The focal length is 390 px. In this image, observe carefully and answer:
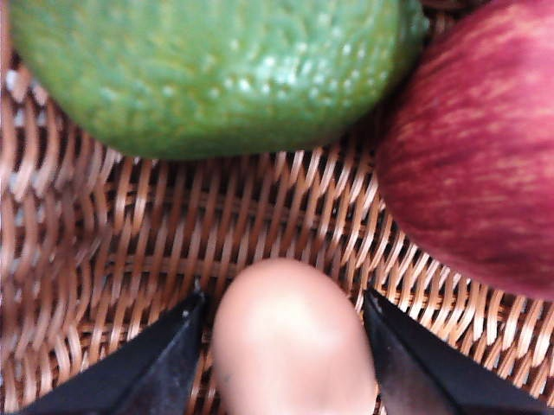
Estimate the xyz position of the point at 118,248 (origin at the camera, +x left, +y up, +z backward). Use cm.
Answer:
(5.2, -1.3, -12.1)

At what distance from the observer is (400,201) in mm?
94

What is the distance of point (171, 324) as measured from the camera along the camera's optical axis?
10.1 centimetres

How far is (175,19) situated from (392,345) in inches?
3.30

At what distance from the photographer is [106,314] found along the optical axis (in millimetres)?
125

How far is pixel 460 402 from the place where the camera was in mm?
70

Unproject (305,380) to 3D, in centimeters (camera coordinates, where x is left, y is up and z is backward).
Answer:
(-0.4, -4.2, -9.5)

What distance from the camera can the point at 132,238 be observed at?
12.1cm

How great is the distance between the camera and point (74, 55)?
0.065 meters

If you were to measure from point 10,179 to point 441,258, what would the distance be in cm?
9.9

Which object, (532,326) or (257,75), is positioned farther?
(532,326)

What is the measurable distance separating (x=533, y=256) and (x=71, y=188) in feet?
0.350

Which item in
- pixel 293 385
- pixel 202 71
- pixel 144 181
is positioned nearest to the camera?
pixel 202 71

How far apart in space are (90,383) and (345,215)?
85 mm

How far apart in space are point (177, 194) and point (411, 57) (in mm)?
76

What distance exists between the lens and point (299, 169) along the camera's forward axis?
0.124 meters

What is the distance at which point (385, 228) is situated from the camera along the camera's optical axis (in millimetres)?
132

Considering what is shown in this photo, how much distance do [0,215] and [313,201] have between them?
0.270 feet

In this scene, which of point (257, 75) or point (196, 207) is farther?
point (196, 207)

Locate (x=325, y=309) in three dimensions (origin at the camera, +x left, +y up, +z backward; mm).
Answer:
(-10, -27, -102)

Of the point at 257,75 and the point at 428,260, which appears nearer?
the point at 257,75

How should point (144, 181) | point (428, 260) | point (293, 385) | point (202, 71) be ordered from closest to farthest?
point (202, 71) < point (293, 385) < point (144, 181) < point (428, 260)

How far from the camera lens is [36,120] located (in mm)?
90
